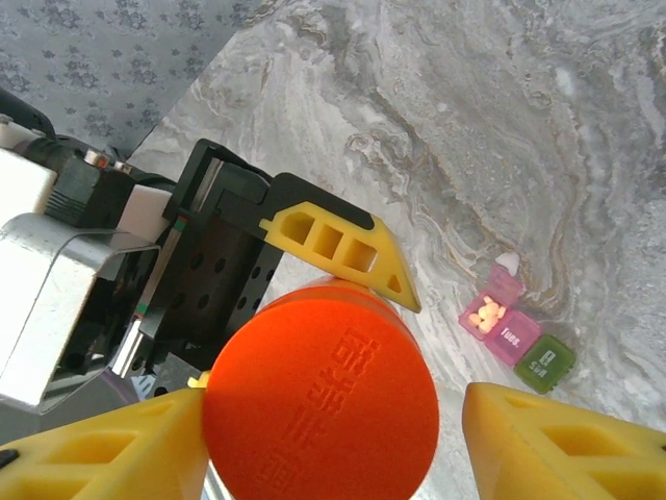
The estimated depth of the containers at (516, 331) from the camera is 32 centimeters.
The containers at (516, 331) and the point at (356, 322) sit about 29 centimeters from each other.
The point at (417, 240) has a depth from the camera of 40 centimeters.
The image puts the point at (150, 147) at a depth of 64 centimeters.
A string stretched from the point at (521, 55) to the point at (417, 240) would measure 21 centimeters.
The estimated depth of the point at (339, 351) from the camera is 8 centimeters.
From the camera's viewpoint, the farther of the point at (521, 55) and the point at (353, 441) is the point at (521, 55).
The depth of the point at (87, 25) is 56 centimeters.
